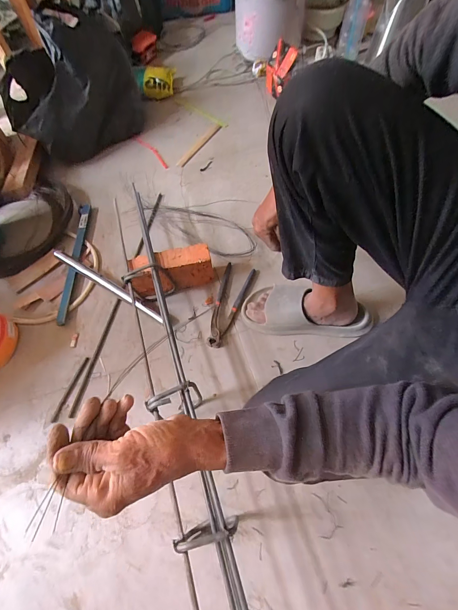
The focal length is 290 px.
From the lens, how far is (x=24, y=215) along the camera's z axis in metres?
0.845

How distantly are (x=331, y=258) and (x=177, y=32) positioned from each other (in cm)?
156.6

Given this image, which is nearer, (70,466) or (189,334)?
(70,466)

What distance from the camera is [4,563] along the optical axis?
48.2cm

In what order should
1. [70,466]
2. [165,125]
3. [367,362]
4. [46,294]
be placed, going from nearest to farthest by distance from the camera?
[70,466]
[367,362]
[46,294]
[165,125]

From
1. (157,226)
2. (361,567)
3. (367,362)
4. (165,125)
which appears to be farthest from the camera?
(165,125)

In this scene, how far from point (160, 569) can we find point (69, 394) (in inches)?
14.03

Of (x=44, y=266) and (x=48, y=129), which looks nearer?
(x=44, y=266)

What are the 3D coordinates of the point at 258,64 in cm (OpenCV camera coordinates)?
(11.0, -89.4, 106.8)

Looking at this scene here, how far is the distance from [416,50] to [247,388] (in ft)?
1.853

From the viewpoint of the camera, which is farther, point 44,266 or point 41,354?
point 44,266

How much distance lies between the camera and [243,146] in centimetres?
94.5

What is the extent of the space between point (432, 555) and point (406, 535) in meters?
0.041

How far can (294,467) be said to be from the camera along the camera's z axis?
257mm

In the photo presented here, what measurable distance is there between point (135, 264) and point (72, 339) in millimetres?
230

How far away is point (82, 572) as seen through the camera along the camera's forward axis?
0.467 m

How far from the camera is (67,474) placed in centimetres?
24.4

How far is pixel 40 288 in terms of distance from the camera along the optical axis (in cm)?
71.9

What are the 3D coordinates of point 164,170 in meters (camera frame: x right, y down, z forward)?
(-0.208, -0.432, 0.920)

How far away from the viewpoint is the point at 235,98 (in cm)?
108.3

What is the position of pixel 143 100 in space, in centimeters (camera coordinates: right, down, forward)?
(-32.5, -77.8, 109.4)

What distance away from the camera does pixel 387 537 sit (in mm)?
476

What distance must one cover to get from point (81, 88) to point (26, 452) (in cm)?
99.3
